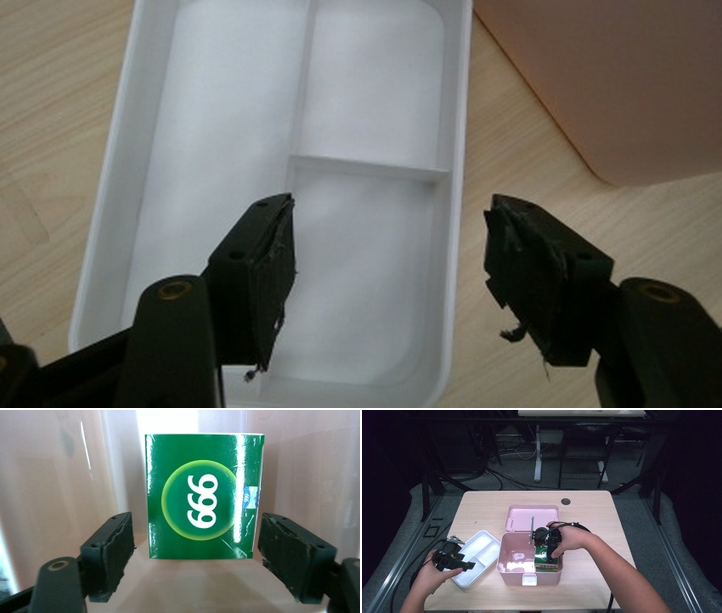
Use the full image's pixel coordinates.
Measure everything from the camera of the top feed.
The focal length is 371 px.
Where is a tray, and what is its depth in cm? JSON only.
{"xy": [211, 128], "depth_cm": 19.1}
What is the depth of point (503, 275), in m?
0.10
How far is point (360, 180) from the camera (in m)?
0.19
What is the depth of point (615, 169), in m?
0.18
